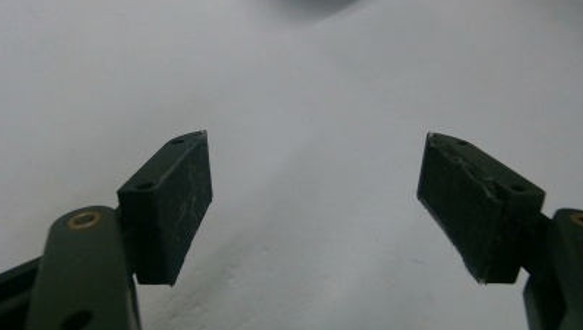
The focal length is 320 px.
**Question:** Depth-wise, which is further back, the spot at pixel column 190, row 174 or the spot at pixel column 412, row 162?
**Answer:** spot at pixel column 412, row 162

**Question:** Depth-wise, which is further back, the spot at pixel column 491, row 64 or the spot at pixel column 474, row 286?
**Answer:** spot at pixel column 491, row 64

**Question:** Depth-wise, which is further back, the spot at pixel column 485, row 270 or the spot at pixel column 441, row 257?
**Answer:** spot at pixel column 441, row 257

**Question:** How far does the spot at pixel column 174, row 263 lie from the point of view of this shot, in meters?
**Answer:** 0.082

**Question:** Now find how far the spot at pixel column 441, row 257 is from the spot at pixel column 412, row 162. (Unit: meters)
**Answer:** 0.058

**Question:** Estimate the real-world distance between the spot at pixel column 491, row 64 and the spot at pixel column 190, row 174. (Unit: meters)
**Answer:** 0.266

